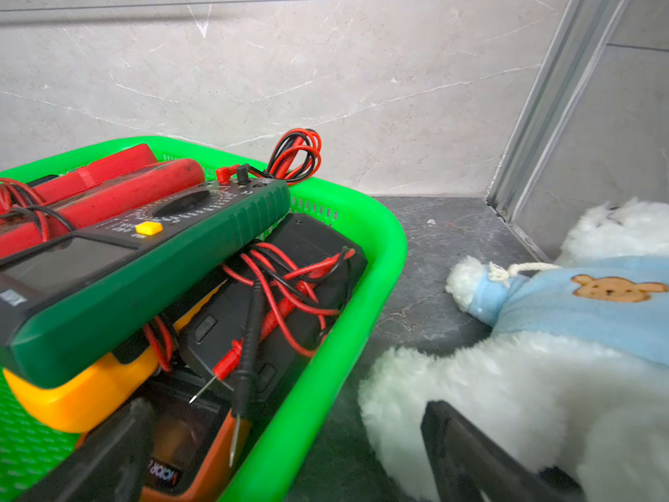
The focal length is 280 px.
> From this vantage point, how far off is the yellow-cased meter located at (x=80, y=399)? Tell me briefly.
Looks like 107 mm.
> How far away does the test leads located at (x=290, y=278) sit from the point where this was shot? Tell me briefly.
I'd estimate 160 mm.
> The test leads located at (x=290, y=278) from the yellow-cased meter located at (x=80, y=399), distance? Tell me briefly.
109 mm
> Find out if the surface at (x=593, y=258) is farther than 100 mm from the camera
yes
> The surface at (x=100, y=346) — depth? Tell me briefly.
Approximately 94 mm.
